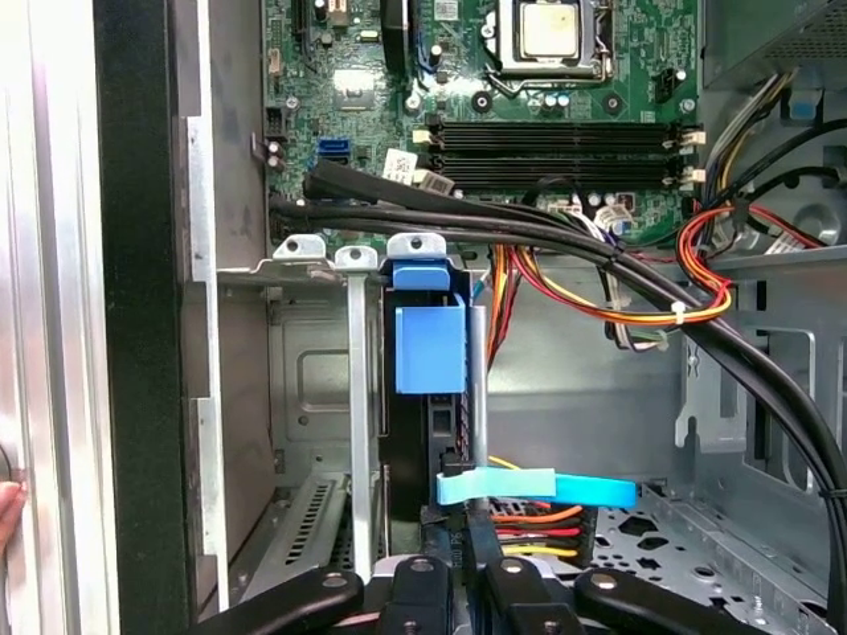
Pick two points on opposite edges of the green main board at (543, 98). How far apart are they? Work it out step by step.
True span ≈ 24.3 cm
Edge pixels: (266, 98), (695, 98)
Apparent span = 695 − 266 = 429 px
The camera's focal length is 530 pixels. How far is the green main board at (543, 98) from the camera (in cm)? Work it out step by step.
Distance = focal length × true span ÷ apparent span = 530 × 24.3 ÷ 429 = 30.0 cm
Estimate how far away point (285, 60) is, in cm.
28.6
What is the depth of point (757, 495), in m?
0.26
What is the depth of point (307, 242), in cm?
15.2
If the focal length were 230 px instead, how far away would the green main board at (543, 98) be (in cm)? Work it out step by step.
Distance = focal length × true span ÷ apparent span = 230 × 24.3 ÷ 429 = 13.0 cm
